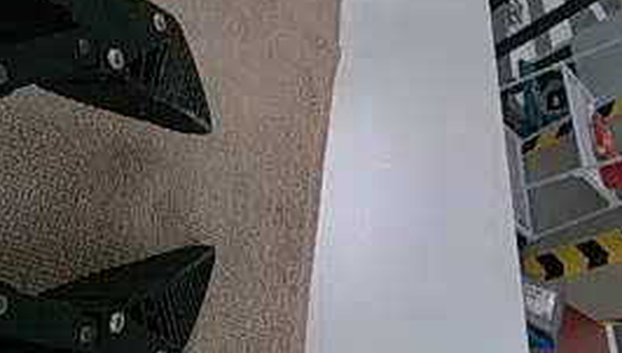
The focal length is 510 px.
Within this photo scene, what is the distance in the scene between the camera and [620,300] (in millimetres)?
2160

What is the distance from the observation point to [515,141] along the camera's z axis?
234.2 centimetres

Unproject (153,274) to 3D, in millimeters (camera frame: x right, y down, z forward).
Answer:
(-52, 33, 179)

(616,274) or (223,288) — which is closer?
(223,288)

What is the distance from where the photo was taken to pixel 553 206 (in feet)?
6.866

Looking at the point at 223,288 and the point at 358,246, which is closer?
the point at 223,288

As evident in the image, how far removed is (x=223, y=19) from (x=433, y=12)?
0.247 metres

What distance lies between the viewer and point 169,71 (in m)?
0.191

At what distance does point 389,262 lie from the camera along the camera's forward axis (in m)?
0.293

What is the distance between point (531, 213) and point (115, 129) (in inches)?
87.66

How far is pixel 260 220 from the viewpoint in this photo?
9.80 inches

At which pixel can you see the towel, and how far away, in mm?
(272, 190), 259 mm

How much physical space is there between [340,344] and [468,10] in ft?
1.312

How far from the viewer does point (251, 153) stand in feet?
0.856

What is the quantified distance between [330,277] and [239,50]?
0.131 m

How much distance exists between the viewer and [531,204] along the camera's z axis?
2.187 metres

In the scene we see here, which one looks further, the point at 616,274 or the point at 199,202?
the point at 616,274

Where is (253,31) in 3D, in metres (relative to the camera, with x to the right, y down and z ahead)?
(-0.031, -0.081, 0.294)
